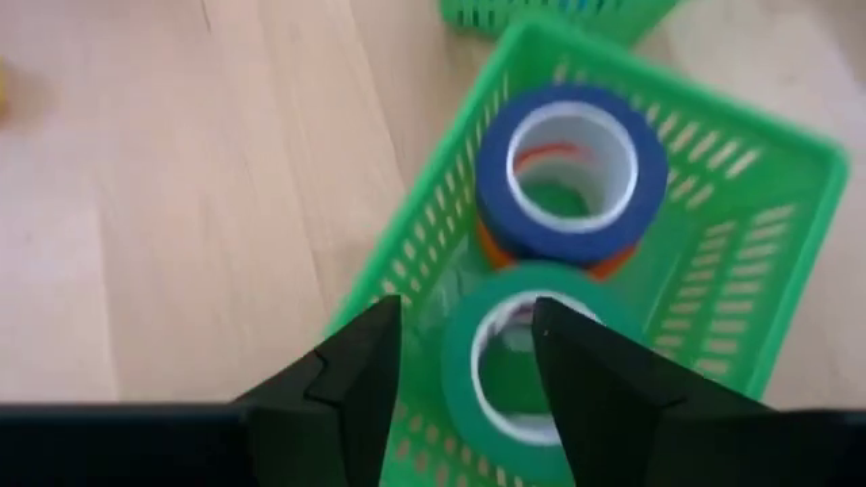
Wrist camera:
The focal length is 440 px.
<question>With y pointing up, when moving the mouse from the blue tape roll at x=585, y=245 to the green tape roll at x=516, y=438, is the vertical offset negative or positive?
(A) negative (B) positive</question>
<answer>A</answer>
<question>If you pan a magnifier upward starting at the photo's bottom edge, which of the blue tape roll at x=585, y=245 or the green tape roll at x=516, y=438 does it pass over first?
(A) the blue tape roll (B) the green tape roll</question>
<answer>B</answer>
